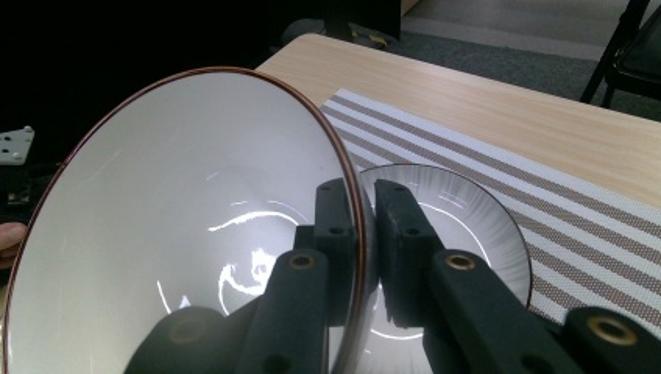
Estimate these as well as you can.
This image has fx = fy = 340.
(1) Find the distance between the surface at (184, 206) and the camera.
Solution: 180 mm
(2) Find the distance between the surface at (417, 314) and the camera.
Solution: 77 mm
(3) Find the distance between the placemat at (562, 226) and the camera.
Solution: 275 mm
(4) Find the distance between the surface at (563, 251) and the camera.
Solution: 263 mm
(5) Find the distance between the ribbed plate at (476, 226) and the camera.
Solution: 278 mm
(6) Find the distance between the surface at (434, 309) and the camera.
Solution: 70 mm
